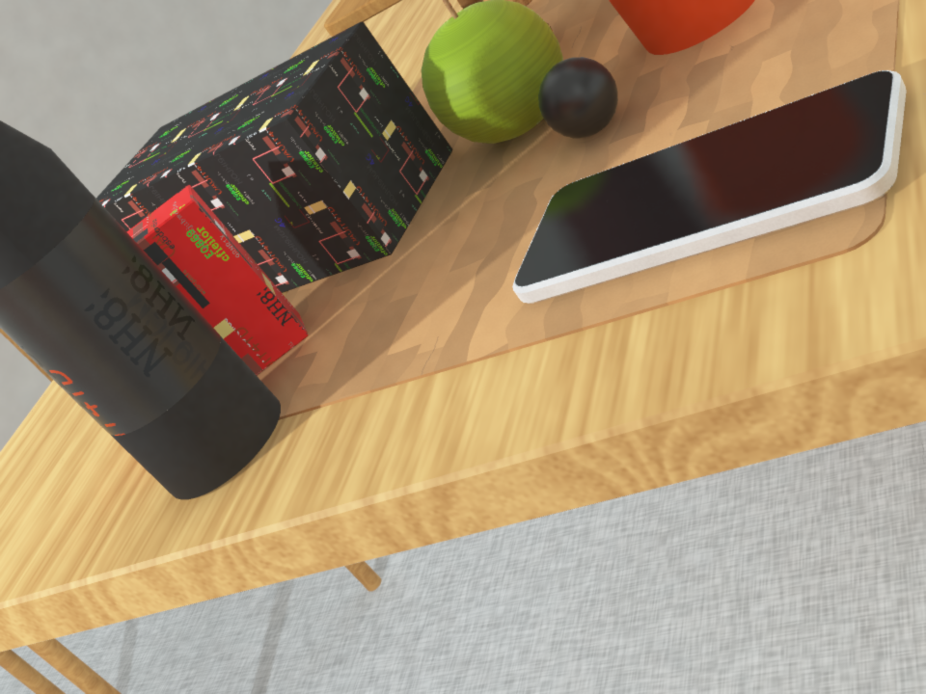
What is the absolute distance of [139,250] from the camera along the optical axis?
448 mm

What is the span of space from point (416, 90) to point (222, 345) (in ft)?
1.002

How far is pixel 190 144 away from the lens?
0.578 m

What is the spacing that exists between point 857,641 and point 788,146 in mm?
993

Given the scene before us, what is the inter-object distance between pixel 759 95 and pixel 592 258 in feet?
0.339

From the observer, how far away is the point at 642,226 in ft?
1.334

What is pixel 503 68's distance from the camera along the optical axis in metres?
0.520

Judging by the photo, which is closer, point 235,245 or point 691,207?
point 691,207

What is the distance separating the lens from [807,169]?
0.372 metres

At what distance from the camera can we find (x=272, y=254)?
1.870 ft

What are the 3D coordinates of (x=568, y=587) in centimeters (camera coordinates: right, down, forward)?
(14.5, 33.0, 157.1)

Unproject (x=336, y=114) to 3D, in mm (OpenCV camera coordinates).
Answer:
(-59, -108, 532)

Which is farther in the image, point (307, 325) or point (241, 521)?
point (307, 325)

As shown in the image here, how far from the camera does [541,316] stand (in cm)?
41.8

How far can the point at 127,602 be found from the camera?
47.8 centimetres

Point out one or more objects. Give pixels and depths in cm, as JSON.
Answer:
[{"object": "box", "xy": [298, 161], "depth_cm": 52.0}]

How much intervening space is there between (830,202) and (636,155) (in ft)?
0.420

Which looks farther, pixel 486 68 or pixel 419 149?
pixel 419 149
